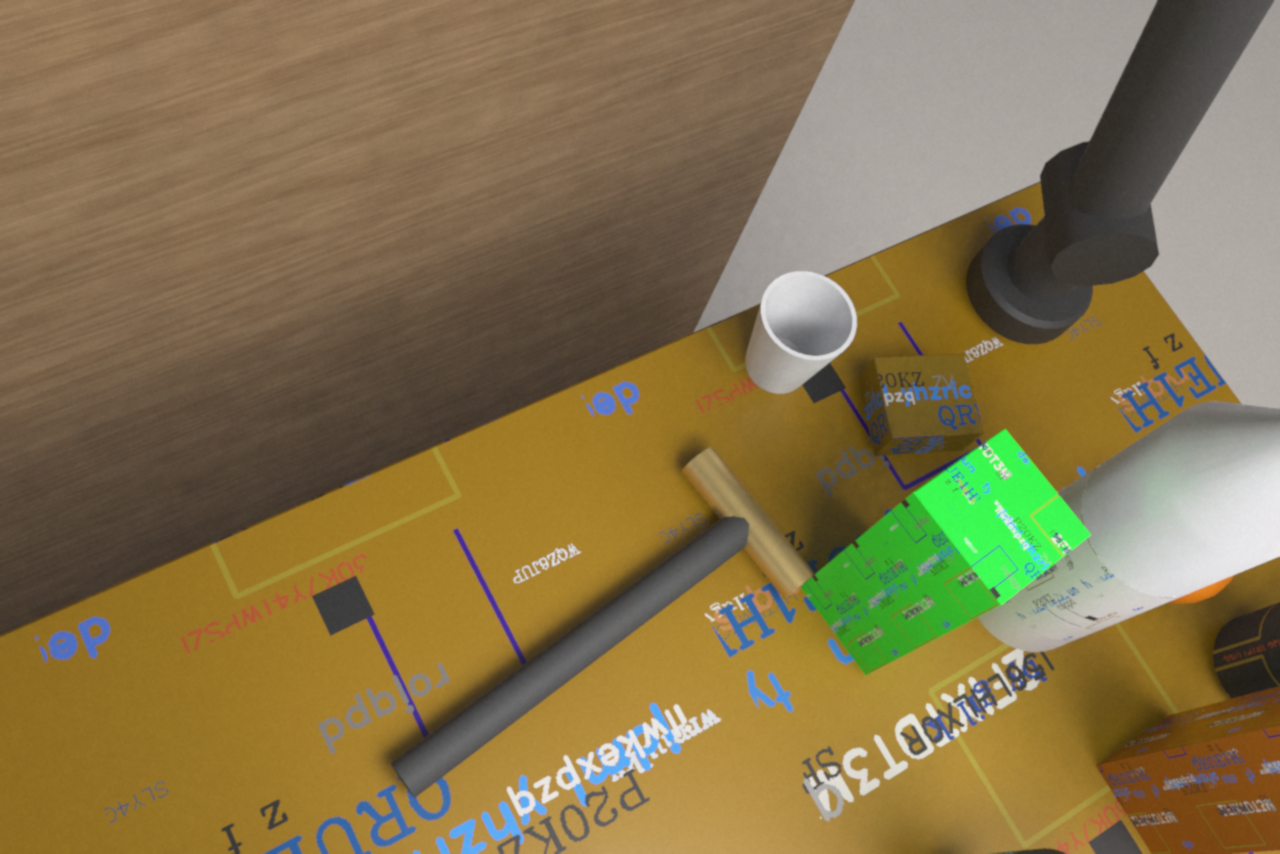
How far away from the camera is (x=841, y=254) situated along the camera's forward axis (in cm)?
191.9

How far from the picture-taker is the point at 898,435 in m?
0.812

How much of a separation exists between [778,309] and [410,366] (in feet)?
2.182

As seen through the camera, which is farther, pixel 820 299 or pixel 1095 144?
pixel 820 299

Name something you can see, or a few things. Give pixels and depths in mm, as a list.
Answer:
- cup (801, 327): 844 mm

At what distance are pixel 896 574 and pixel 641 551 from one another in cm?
18.3

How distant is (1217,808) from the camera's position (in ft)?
2.260

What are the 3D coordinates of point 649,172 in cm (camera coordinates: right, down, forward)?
(1.0, -27.3, 125.3)

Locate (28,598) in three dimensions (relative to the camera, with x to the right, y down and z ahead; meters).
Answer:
(-0.738, 0.207, 1.411)

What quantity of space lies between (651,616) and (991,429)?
30.4 centimetres

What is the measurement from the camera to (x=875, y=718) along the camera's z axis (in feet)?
2.522

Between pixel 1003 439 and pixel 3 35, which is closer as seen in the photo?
pixel 1003 439

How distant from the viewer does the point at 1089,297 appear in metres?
0.888

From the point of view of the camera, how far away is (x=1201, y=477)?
58.8 cm

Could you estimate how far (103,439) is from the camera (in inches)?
45.67

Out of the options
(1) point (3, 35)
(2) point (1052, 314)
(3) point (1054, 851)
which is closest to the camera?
(3) point (1054, 851)

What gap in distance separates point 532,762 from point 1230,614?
514 millimetres

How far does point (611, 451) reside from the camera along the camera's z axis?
0.807 m
